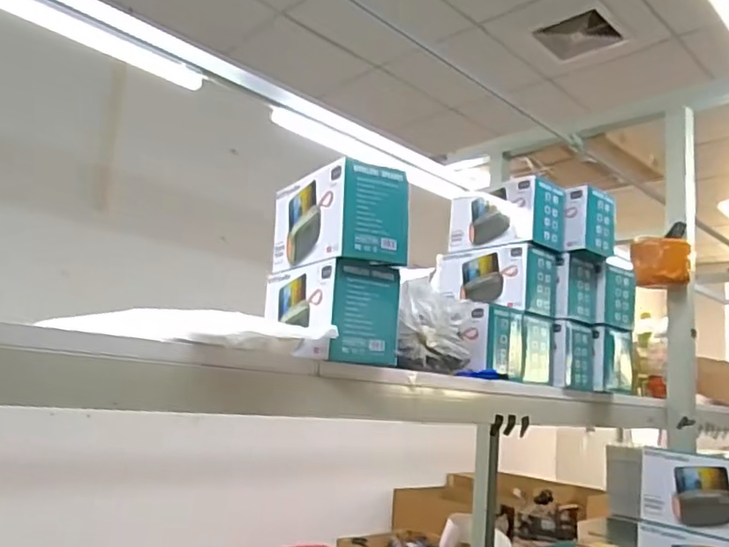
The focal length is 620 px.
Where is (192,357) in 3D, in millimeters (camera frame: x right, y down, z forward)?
(-145, 71, 528)

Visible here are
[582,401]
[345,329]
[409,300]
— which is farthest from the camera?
[582,401]

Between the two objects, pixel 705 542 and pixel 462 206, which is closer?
pixel 705 542

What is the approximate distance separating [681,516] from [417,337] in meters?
0.506

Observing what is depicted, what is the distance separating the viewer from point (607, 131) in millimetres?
1504

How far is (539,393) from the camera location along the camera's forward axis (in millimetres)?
896

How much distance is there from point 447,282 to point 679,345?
537 mm

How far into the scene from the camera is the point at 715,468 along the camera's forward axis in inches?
35.13

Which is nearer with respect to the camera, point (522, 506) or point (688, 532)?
point (688, 532)

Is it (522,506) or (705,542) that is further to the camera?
(522,506)

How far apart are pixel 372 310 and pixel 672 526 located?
61.0cm

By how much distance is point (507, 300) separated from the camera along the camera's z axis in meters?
0.954

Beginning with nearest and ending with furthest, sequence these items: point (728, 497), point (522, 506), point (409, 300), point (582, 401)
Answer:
1. point (409, 300)
2. point (728, 497)
3. point (582, 401)
4. point (522, 506)

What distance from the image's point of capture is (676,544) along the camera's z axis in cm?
90.4

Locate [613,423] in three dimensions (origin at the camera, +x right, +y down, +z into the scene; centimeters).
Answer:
(42.4, 25.4, 106.0)

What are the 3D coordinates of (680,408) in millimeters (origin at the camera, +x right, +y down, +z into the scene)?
(617, 264, 1216)

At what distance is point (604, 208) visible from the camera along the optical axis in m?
1.016

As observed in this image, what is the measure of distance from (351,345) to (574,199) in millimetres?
550

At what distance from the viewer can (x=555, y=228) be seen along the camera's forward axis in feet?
3.252

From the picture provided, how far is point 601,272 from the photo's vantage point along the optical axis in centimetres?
104.4

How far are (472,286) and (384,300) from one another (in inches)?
14.69

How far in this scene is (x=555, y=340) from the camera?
0.980 m

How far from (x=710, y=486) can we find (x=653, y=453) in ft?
0.294
